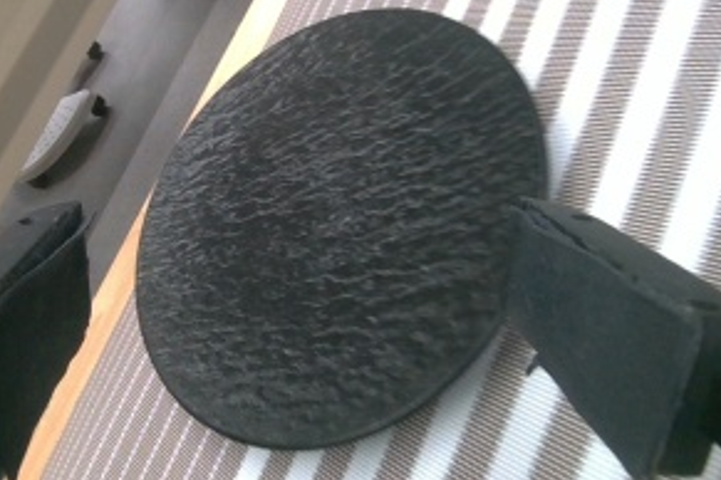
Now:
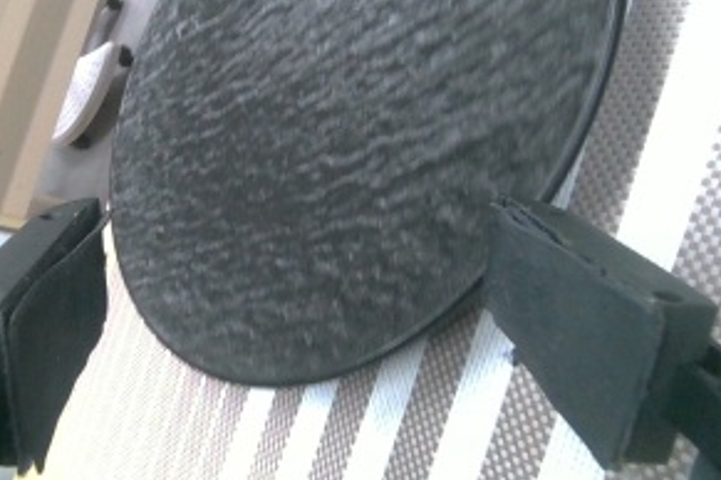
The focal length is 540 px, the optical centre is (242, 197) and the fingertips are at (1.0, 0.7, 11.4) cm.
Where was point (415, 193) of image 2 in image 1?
[398, 317]
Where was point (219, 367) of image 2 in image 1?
[234, 430]
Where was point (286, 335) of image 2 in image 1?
[292, 410]
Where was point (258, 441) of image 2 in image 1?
out of view
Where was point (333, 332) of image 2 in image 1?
[330, 412]
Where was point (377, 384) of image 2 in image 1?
[355, 456]
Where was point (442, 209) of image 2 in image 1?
[417, 333]
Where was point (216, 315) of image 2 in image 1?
[231, 387]
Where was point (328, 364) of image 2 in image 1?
[326, 436]
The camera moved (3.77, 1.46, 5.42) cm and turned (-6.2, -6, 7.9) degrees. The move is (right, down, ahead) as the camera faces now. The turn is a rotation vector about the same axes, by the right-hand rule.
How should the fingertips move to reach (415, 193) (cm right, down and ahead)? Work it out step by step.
Same point in image 1: (398, 317)
Lens distortion: small
With the camera's turn undone = (398, 317) rotated by (6.2, 6, -7.9) degrees = (470, 234)
Shift in x = 470 − 415 = 55 px
Pixels from centre = 470 − 242 = 228 px
Depth = (focal length × move right − pixels from centre × move ahead) ÷ shift = (540 × 3.77 − 228 × 5.42) ÷ 55 = (2035.8 − 1235.76) ÷ 55 = 800.04 ÷ 55 = 14.5 cm
Right of the camera = (x − centre x) × depth ÷ focal length = (415 − 242) × 14.5 ÷ 540 = 4.6 cm
Down from the camera = (y − centre y) × depth ÷ focal length = (193 − 197) × 14.5 ÷ 540 = -0.1 cm
From the fingertips = (right, down, depth) − fingertips = (4.6, -0.1, 14.5) − (1.0, 0.7, 11.4) = (3.6, -0.8, 3.1) cm
Is that point where the fingertips would close? no
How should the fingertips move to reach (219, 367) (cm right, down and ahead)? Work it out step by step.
Same point in image 1: (234, 430)
Lens distortion: small
With the camera's turn undone = (234, 430) rotated by (6.2, 6, -7.9) degrees = (317, 360)
Shift in x = 317 − 219 = 98 px
Pixels from centre = 317 − 242 = 75 px
Depth = (focal length × move right − pixels from centre × move ahead) ÷ shift = (540 × 3.77 − 75 × 5.42) ÷ 98 = (2035.8 − 406.5) ÷ 98 = 1629.3 ÷ 98 = 16.6 cm
Right of the camera = (x − centre x) × depth ÷ focal length = (219 − 242) × 16.6 ÷ 540 = -0.7 cm
Down from the camera = (y − centre y) × depth ÷ focal length = (367 − 197) × 16.6 ÷ 540 = 5.2 cm
From the fingertips = (right, down, depth) − fingertips = (-0.7, 5.2, 16.6) − (1.0, 0.7, 11.4) = (-1.7, 4.5, 5.2) cm
Is that point where the fingertips would close? no
